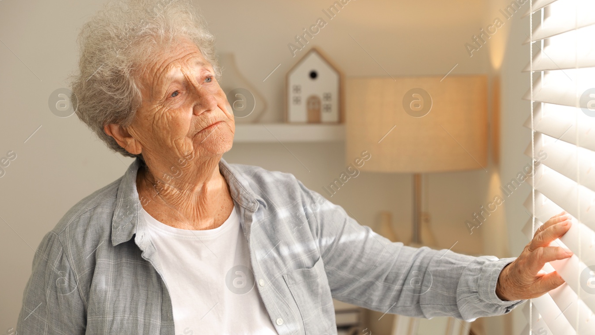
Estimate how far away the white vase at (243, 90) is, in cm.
231.6
